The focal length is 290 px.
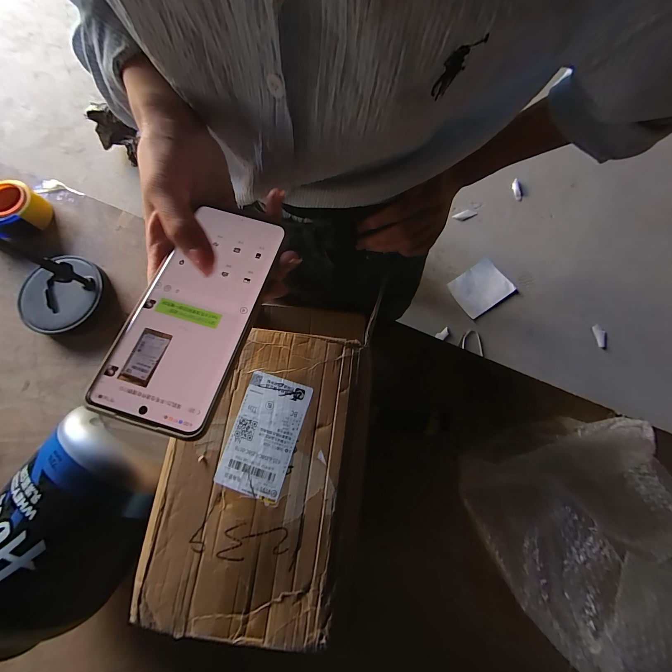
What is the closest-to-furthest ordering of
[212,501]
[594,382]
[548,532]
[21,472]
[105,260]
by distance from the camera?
[212,501]
[21,472]
[548,532]
[105,260]
[594,382]

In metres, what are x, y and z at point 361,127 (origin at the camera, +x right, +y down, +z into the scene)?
(0.017, -0.141, 0.198)

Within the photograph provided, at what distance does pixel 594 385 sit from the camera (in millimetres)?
1203

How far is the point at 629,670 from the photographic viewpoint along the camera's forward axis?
317mm

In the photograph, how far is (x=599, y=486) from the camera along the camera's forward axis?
47.5cm

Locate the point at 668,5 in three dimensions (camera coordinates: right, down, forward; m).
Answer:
(0.163, -0.162, 0.144)

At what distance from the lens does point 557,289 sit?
137.7cm

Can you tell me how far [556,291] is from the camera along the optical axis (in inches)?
54.24

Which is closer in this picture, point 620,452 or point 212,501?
point 212,501

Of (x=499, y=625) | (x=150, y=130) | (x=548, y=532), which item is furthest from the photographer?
(x=499, y=625)

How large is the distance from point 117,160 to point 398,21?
2.176m

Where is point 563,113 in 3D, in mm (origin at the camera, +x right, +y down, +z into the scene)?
(220, -215, 284)

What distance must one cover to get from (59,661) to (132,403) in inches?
25.23

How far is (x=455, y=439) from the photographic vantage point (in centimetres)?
50.3

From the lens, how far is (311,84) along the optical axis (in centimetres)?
17.9

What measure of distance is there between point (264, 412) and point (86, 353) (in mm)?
468

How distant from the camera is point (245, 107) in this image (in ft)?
0.690

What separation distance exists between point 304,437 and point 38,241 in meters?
0.773

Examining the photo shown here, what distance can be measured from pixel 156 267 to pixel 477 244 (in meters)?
1.628

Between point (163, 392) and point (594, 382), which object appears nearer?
point (163, 392)

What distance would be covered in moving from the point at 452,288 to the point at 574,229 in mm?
698

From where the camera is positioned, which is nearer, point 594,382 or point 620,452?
point 620,452

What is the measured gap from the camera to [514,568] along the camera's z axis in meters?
0.426
